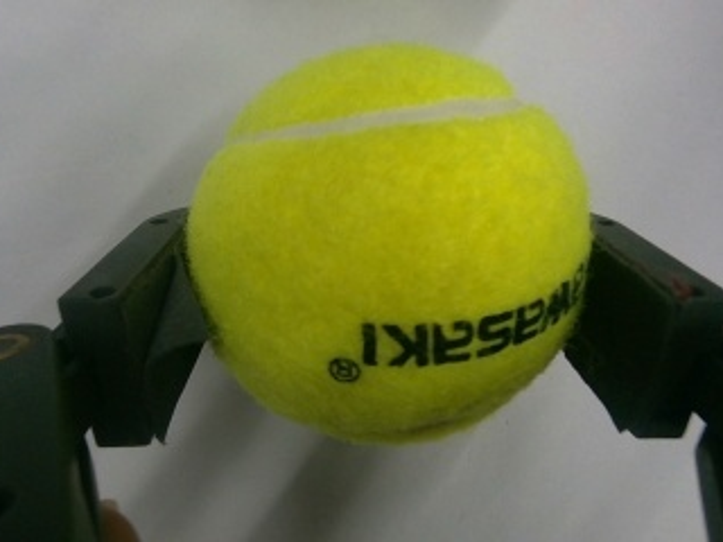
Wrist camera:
Seen from the camera, which is farther off, point [306, 387] or point [301, 504]?
=> Point [301, 504].
Point [170, 217] is it farther from camera than point [443, 502]?
=> No.
How much distance lies between point [344, 457] and point [301, 504], point to point?
=> Approximately 1.5 cm.
How much distance separates the camera from point [258, 457]?
=> Approximately 11.6 cm.
Can you tell how far point [344, 457] is from the camera?
=> Approximately 12.0 cm.
Tell me the distance from the viewpoint to point [7, 233].
=> Approximately 10.6 cm.
